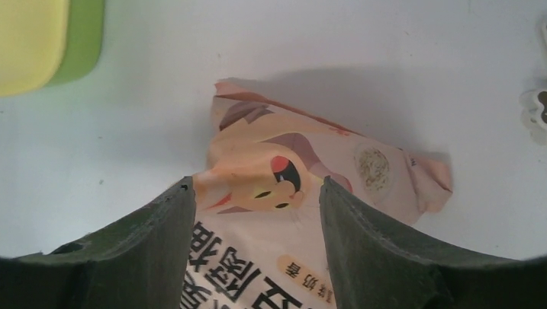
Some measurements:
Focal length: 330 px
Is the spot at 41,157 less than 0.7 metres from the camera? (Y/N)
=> Y
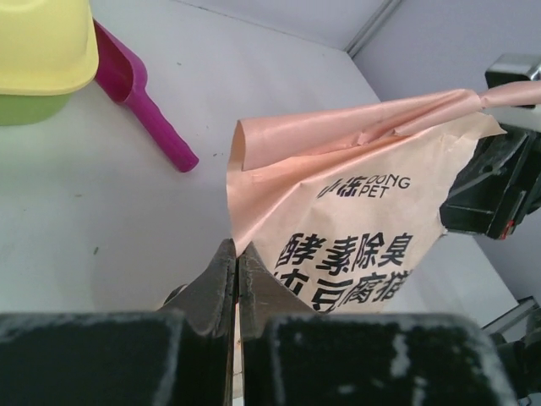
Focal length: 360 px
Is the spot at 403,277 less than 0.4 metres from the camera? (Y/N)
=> Y
